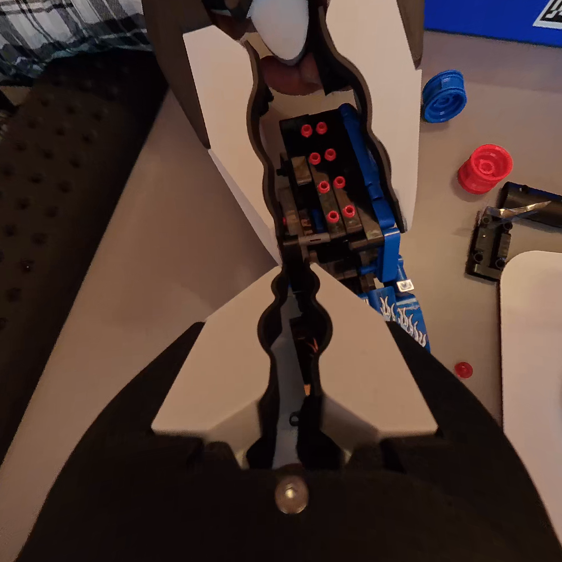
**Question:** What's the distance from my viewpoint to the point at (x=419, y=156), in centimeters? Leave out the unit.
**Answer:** 24.4

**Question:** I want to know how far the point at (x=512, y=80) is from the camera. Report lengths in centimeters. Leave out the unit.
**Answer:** 25.7

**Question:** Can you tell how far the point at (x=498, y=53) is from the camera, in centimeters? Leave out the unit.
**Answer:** 26.5

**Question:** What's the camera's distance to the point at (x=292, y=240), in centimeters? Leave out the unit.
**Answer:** 14.4

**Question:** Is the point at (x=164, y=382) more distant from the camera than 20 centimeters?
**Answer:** No

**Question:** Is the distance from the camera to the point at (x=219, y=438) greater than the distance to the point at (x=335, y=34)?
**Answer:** No

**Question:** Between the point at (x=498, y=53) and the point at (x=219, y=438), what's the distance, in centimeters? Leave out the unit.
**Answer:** 37.9

